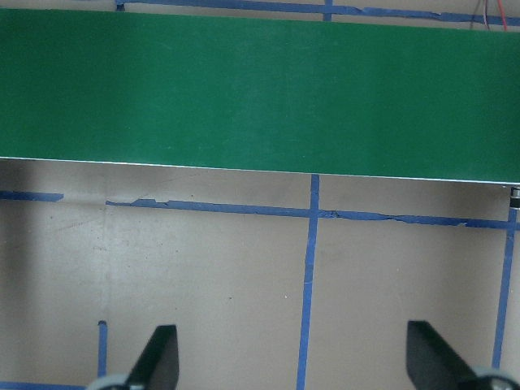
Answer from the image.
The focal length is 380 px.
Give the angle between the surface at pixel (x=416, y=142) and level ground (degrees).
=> about 3°
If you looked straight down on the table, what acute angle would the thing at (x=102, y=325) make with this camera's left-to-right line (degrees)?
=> about 88°
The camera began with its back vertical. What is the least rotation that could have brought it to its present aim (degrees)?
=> about 86°
